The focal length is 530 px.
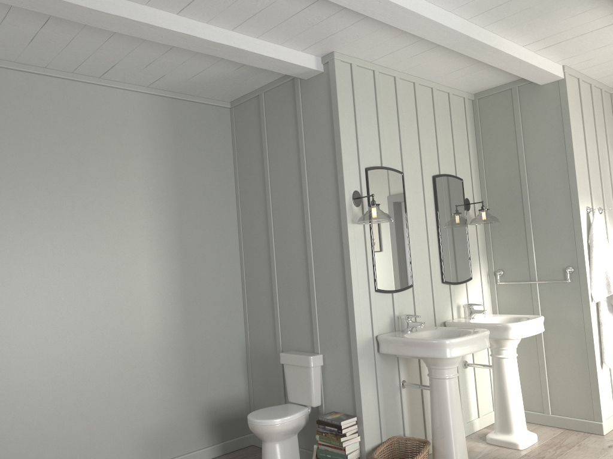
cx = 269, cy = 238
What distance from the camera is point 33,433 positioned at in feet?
10.5

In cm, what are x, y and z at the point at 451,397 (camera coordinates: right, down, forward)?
(113, 100, 329)

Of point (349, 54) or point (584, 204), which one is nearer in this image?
point (349, 54)

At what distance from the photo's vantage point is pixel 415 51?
356 cm

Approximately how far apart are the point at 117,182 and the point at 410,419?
2.61 m

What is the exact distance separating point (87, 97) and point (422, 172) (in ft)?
8.12

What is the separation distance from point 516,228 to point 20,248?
3.73 m

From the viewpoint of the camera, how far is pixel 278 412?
3485 mm

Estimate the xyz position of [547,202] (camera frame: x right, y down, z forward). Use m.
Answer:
(2.19, -0.28, 4.16)

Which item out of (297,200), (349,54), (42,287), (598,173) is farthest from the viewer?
(598,173)

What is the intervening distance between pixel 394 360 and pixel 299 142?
5.41ft

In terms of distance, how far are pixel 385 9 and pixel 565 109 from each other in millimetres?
2119

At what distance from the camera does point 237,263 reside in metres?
4.28

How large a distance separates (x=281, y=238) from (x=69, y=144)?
1.60m

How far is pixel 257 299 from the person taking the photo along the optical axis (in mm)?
4150

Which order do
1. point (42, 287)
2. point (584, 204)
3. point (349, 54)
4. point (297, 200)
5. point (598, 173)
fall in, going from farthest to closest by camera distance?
point (598, 173)
point (584, 204)
point (297, 200)
point (349, 54)
point (42, 287)

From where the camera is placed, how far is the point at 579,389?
4005 mm

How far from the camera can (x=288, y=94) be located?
384 centimetres

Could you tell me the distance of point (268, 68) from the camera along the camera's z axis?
344 centimetres

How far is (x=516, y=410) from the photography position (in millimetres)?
3787

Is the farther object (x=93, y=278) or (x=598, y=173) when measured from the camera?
(x=598, y=173)

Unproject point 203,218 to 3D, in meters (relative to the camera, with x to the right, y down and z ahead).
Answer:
(-0.51, -0.15, 4.11)

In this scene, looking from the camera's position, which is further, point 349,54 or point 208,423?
point 208,423
